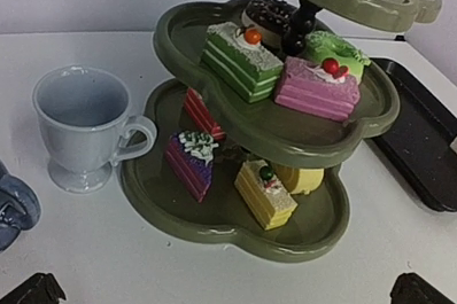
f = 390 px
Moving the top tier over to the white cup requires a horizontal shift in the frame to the left.
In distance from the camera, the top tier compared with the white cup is closer.
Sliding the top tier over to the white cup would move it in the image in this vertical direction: down.
